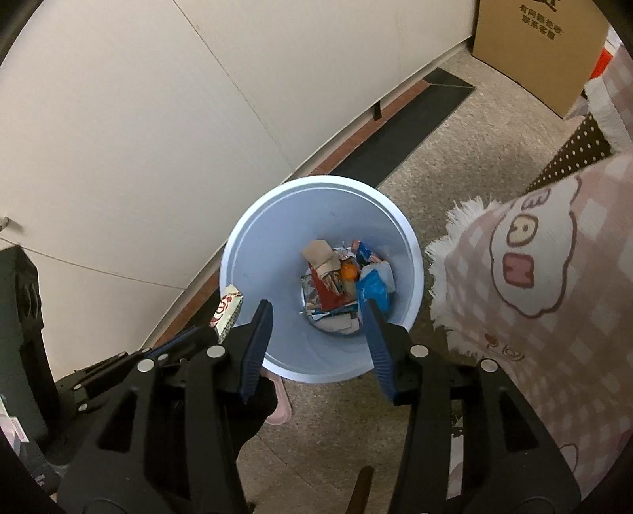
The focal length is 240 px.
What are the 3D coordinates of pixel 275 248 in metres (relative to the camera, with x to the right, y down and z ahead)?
(-0.070, 0.008, 0.405)

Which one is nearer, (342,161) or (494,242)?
(494,242)

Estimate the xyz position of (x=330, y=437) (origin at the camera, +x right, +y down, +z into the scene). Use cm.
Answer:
(3.2, 45.5, 44.2)

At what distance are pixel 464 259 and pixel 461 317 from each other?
0.063m

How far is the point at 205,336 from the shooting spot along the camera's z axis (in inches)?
5.81

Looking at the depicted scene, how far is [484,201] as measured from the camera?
19.02 inches

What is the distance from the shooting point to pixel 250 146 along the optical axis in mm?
395

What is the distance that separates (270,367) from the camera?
255 millimetres

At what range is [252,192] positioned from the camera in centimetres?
49.0

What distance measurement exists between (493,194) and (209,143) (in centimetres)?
62.1

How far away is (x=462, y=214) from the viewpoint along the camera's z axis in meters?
0.163

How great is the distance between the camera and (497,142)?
0.502 m

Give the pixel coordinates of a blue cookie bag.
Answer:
(374, 291)

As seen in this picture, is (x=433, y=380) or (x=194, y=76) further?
(x=194, y=76)

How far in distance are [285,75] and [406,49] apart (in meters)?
0.362

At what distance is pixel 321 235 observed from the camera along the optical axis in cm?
46.1

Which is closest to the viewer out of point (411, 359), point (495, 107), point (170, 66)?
point (411, 359)

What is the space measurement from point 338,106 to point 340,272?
0.352m

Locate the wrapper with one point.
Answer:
[228,310]
